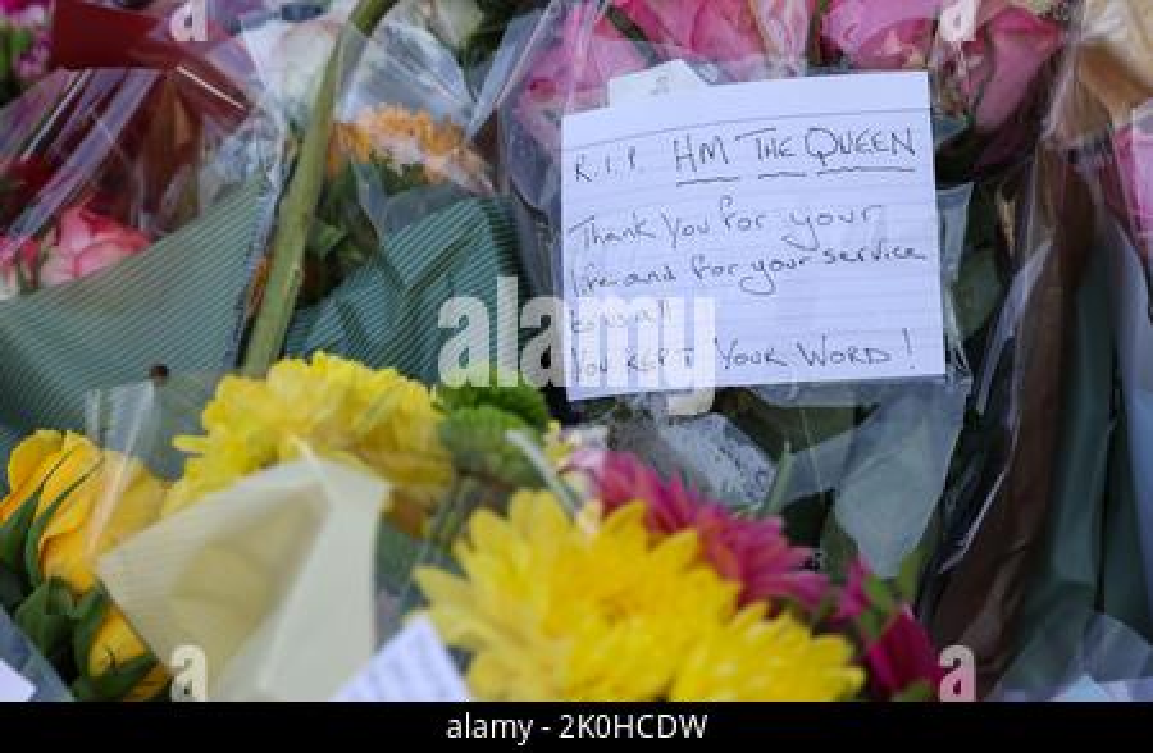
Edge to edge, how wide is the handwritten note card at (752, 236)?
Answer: 5.2 in.
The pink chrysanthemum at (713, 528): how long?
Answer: 3.1 in.
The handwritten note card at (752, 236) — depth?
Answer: 36.0 in.
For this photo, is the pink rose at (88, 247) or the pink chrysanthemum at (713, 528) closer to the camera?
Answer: The pink chrysanthemum.
